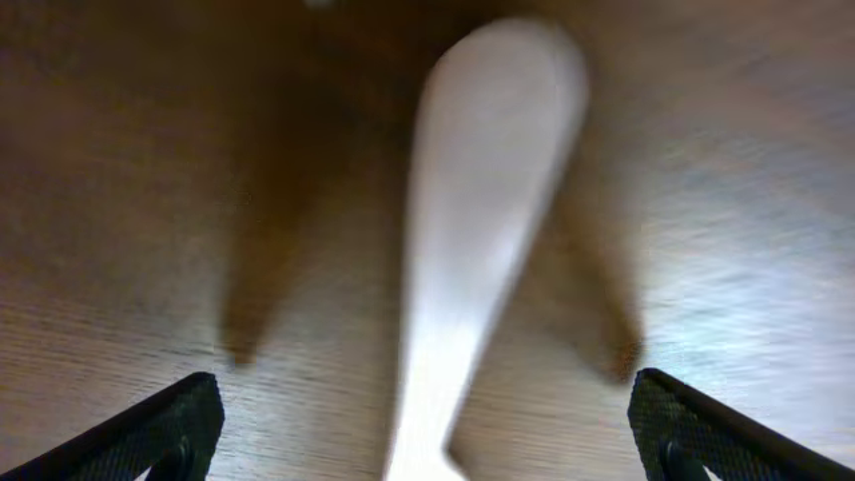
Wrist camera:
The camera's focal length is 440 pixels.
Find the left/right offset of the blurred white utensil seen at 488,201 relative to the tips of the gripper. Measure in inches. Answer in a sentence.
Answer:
Compared with the fingertips, the blurred white utensil seen at 488,201 sits off to the side by 0.4 inches right.
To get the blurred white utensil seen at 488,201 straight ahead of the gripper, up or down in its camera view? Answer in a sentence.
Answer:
To aim directly at the blurred white utensil seen at 488,201, the end effector must shift, in its own camera frame, up.
